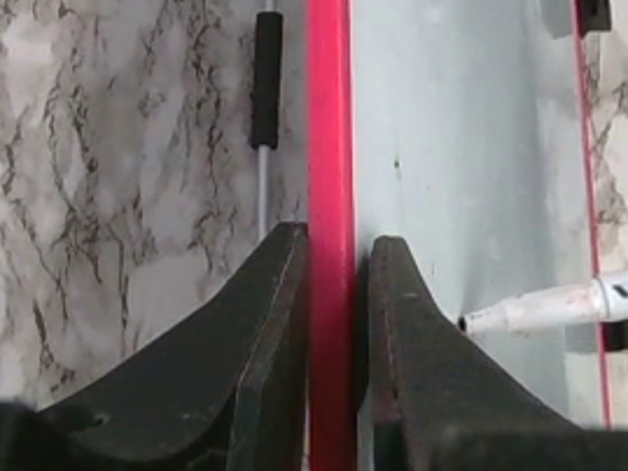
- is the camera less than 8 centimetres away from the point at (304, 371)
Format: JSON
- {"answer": false}
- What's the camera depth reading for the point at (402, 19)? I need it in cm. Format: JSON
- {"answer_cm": 17.4}
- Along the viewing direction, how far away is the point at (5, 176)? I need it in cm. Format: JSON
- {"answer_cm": 29.7}
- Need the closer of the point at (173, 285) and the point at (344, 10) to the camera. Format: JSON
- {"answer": "point at (344, 10)"}
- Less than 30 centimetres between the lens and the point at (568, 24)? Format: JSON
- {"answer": false}
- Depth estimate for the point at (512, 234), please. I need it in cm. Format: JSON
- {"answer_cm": 24.8}
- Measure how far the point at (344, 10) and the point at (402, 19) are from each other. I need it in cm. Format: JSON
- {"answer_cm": 3.3}
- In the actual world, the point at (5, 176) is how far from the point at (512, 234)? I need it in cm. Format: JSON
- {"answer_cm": 16.1}
